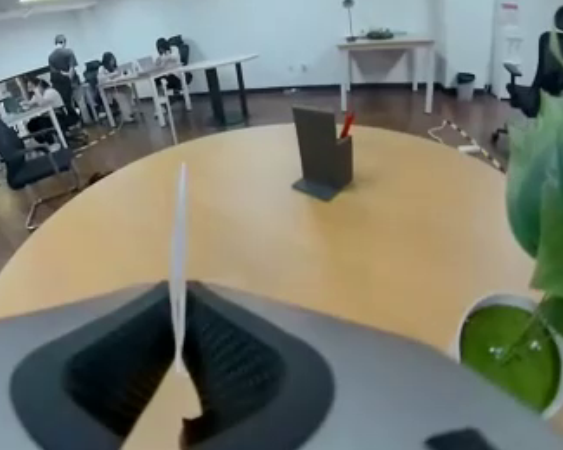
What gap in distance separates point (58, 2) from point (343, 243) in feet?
18.855

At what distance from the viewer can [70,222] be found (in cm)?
45.5

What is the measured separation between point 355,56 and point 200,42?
8.002 ft

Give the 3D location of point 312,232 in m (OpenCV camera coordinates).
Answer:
(0.049, 0.013, 0.438)

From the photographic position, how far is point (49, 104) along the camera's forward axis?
6.949 ft

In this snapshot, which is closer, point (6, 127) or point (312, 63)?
point (6, 127)

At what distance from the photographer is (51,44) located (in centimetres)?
287.2

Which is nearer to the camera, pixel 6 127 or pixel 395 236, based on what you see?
pixel 395 236

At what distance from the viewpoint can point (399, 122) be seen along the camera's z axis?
100.44 inches

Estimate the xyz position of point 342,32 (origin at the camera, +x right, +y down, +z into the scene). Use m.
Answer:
(0.999, -2.434, 2.995)

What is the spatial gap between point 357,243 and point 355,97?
3342 mm

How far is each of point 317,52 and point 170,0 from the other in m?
2.579

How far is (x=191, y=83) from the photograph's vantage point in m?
4.015

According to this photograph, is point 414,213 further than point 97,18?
No

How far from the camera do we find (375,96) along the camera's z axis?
126.71 inches

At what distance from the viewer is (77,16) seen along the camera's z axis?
3.096 m

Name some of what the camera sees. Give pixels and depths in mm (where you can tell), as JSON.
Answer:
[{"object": "card stand", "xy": [324, 153], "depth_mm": 456}, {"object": "thin white card", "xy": [179, 246]}]

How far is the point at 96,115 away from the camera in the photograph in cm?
371.7
